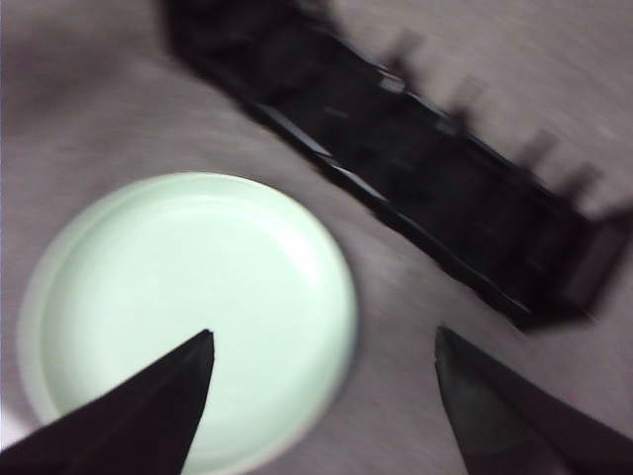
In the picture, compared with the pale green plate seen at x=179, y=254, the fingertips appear lower.
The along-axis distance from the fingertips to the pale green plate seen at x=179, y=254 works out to 20 cm.
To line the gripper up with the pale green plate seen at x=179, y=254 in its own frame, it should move 11 cm to the left and 6 cm down.
